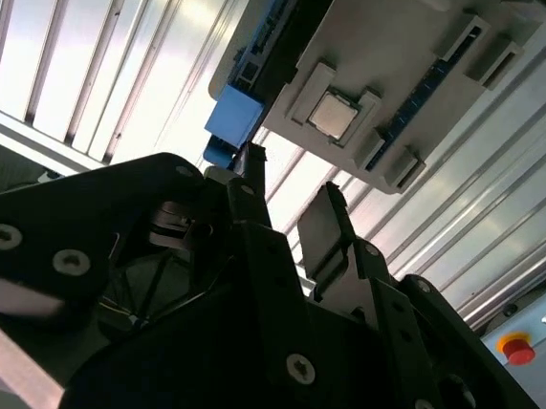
[INFO] pixel (273, 244) camera range: 9.6 centimeters.
[INFO] farther from lens, pixel (133, 373) or pixel (16, 85): Pixel (16, 85).
[INFO] pixel (209, 129) to pixel (76, 338) depth separation: 12.4 centimeters.
[INFO] foreground pick, pixel (229, 149) vs pixel (168, 66): Pixel (229, 149).
